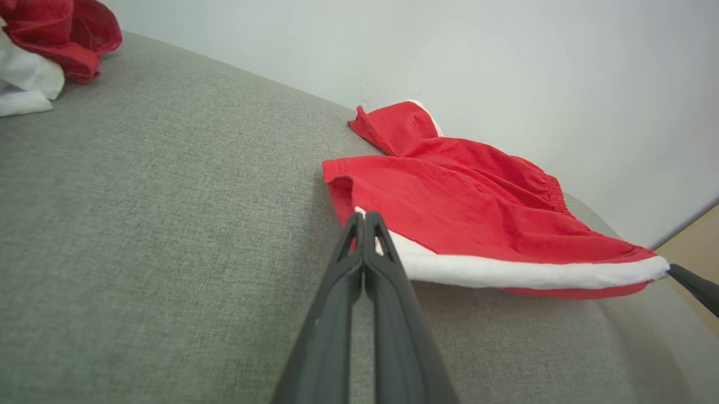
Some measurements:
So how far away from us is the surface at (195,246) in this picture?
14.3 centimetres.
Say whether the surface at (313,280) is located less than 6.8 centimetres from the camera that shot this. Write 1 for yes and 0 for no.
0
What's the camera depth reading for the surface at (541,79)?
The depth is 58.8 centimetres.
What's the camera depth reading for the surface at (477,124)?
The camera is 63.4 centimetres from the surface at (477,124).
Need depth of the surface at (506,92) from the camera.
Looks like 59.5 centimetres.
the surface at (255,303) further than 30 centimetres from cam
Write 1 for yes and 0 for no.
0
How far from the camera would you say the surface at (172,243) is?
Somewhere near 13.9 centimetres.
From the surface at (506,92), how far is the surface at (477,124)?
I'd say 8.9 centimetres.
